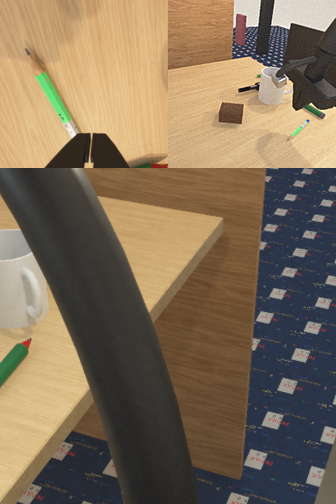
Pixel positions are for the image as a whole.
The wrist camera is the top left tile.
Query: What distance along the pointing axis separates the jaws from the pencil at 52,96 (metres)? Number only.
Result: 0.048
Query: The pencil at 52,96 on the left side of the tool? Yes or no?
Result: Yes.
